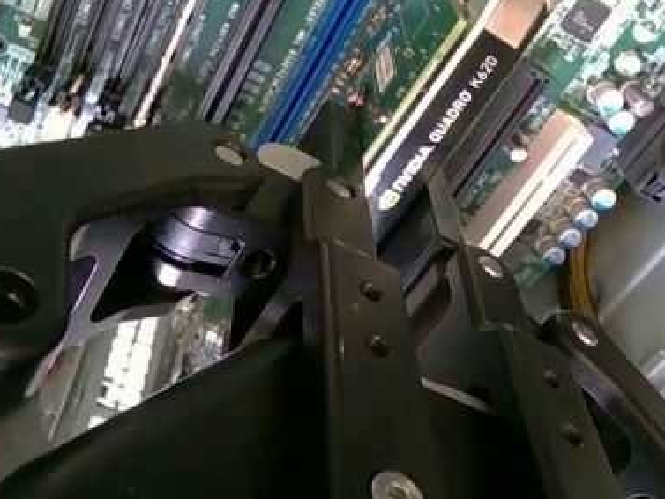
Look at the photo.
distance the gpu seen at (441, 94) and point (224, 402)
Round it.
0.07 m
What's the depth of point (124, 78) in this frame? Round it.
0.20 m
distance from camera to the gpu seen at (441, 94)? Round it.
0.13 m
What is the distance between point (406, 189) and point (147, 445), measured point to point? Round it.
0.08 m
Determine whether point (41, 293) is located at a distance greater than 0.2 m from the camera. Yes or no?
No
Point (611, 11) — depth? Round it.
0.20 m
Looking at this photo, what's the depth of point (147, 445)? Round it.
0.07 m
How far away from the viewer does point (406, 189) sit? Round it.
0.14 m
